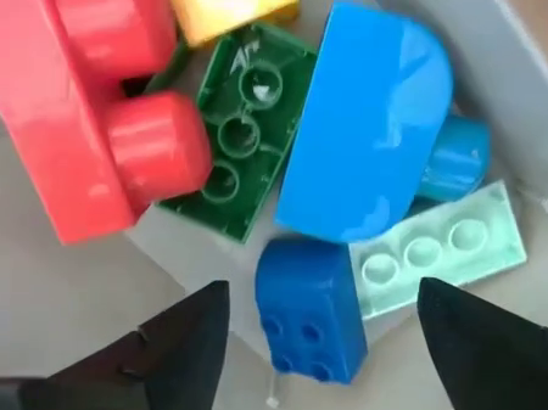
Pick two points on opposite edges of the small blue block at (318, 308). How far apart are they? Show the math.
Actual size ≈ 3.6 cm
Edge pixels: (260, 320), (358, 301)
Apparent size = √((358 - 260)² + (320 - 301)²) = 100 px
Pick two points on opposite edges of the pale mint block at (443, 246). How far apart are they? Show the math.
Actual size ≈ 5.6 cm
Edge pixels: (354, 278), (516, 220)
Apparent size = √((516 - 354)² + (278 - 220)²) = 172 px
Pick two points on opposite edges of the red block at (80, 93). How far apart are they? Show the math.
Actual size ≈ 4.0 cm
Edge pixels: (8, 127), (173, 51)
Apparent size = √((173 - 8)² + (127 - 51)²) = 182 px
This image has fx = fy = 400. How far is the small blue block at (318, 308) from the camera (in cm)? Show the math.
Distance = focal length × actual size / apparent size = 400 × 3.6 / 100 = 14.4 cm
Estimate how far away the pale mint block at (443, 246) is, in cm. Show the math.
Distance = focal length × actual size / apparent size = 400 × 5.6 / 172 = 13.0 cm
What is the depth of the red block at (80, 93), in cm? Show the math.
Distance = focal length × actual size / apparent size = 400 × 4.0 / 182 = 8.8 cm
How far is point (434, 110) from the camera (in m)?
0.10
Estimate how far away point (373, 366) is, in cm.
14.9
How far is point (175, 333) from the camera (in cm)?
7.3
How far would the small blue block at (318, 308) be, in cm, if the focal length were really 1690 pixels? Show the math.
Distance = focal length × actual size / apparent size = 1690 × 3.6 / 100 = 60.8 cm
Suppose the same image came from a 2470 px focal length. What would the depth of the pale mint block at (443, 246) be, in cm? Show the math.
Distance = focal length × actual size / apparent size = 2470 × 5.6 / 172 = 80.4 cm
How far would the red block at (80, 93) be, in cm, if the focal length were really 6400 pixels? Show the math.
Distance = focal length × actual size / apparent size = 6400 × 4.0 / 182 = 140.7 cm
